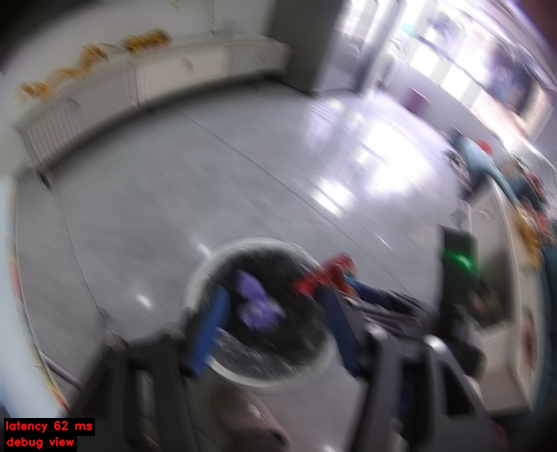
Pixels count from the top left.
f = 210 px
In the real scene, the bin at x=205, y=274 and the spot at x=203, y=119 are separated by 1016 millimeters, point to point.
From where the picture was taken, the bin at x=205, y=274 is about 322 millimeters away.
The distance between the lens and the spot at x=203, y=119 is 1002 millimeters.
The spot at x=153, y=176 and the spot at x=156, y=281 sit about 435 millimeters from each other.
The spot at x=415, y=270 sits 776 millimeters from the camera.
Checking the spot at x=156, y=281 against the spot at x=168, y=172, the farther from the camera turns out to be the spot at x=168, y=172.
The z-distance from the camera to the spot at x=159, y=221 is 642 millimeters.
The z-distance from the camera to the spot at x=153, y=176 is 729 millimeters.
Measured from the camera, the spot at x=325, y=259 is 705 millimeters away.
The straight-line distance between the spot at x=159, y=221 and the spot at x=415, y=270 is 1022 millimeters.
